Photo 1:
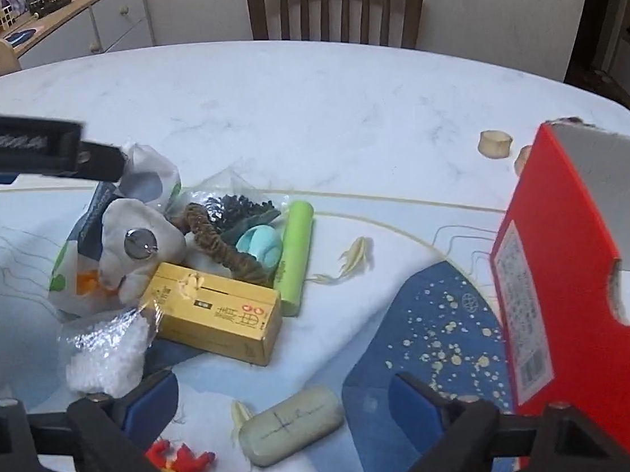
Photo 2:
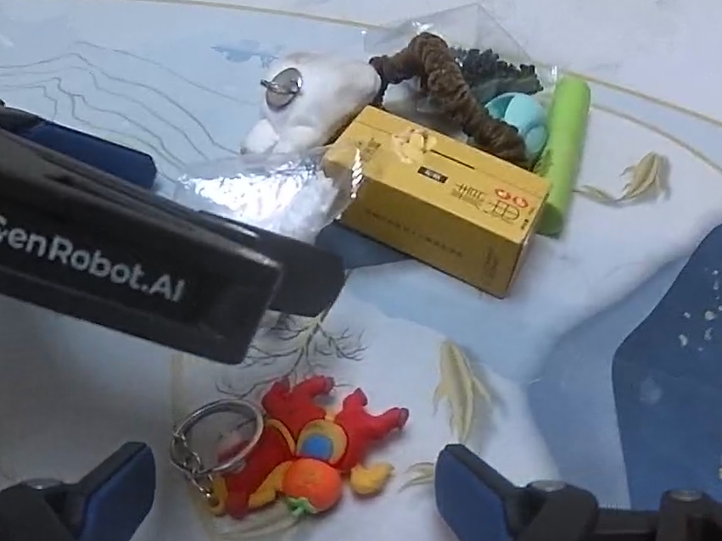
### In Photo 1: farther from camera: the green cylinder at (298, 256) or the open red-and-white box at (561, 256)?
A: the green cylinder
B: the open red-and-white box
A: the green cylinder

